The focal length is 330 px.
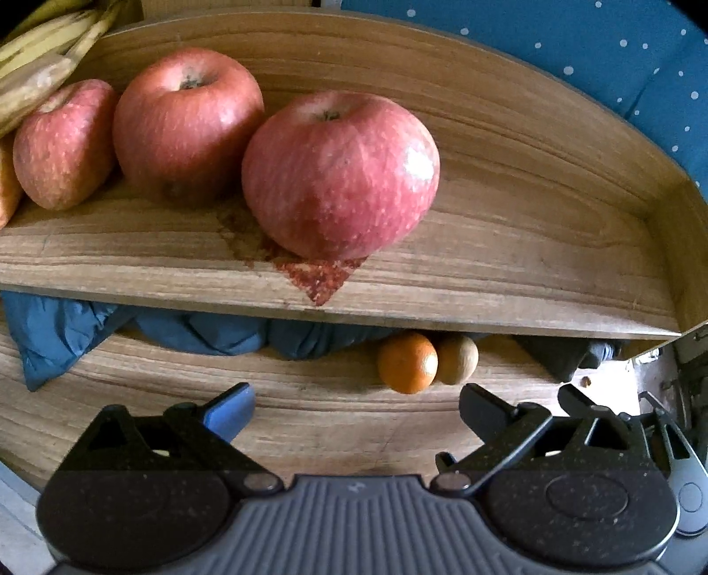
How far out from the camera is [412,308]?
12.8 centimetres

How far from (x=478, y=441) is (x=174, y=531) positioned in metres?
0.178

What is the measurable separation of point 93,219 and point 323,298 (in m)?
0.119

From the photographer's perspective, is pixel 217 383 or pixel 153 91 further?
pixel 217 383

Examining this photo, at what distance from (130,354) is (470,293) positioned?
18.7 centimetres

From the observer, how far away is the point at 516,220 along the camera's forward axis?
0.158 m

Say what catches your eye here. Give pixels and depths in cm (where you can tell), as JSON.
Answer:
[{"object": "wooden shelf", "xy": [531, 248], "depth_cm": 15.3}, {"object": "crumpled blue cloth", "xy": [67, 336]}, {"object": "wooden tabletop", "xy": [140, 380], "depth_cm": 15.6}, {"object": "brown kiwi", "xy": [458, 359], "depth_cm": 16.9}]

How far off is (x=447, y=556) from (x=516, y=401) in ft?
0.583

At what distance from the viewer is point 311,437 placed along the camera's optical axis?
6.44 inches

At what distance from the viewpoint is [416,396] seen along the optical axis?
182mm

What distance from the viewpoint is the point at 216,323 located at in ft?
0.489

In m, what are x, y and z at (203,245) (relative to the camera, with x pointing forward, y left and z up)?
(0.121, 0.061, 0.024)

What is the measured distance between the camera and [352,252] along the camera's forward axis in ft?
0.346

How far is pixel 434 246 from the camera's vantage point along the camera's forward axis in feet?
0.462

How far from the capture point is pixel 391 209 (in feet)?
0.304

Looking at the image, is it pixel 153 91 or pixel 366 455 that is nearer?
pixel 153 91

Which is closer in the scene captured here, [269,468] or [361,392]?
[269,468]

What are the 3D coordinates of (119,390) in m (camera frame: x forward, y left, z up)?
(0.150, 0.136, -0.050)
